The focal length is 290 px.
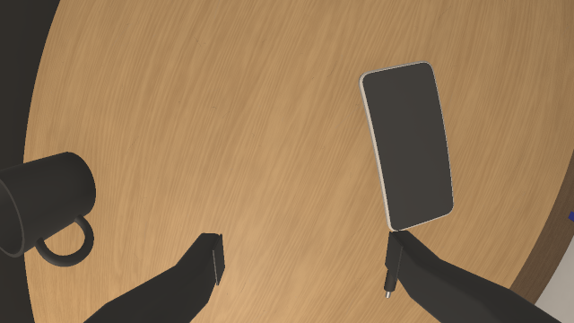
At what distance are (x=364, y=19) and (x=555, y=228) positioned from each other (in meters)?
1.52

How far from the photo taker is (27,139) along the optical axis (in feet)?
0.78

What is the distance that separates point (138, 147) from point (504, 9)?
1.273ft

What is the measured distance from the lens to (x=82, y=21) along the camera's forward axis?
21.5cm

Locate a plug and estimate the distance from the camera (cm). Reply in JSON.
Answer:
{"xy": [389, 284], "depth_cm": 25.0}

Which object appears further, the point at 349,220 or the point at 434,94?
the point at 349,220

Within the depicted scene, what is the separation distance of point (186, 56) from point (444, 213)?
27.0 centimetres

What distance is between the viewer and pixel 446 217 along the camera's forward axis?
24.7cm

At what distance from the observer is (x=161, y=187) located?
245 millimetres

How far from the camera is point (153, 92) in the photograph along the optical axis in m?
0.23

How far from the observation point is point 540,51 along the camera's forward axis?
0.695 ft

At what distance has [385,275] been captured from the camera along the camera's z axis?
26.0 centimetres

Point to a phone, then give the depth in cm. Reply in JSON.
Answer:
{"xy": [408, 143], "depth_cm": 22.6}

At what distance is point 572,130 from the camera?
0.23 metres

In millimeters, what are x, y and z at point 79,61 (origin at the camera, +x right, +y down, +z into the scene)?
(-208, -100, 223)

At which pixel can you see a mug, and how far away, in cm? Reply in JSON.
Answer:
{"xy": [46, 205], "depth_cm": 17.4}

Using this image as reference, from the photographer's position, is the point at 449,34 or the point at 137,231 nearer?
the point at 449,34

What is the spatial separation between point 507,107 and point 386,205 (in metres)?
0.16

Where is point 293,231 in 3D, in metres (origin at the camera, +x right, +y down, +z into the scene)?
(0.006, 0.062, 0.251)
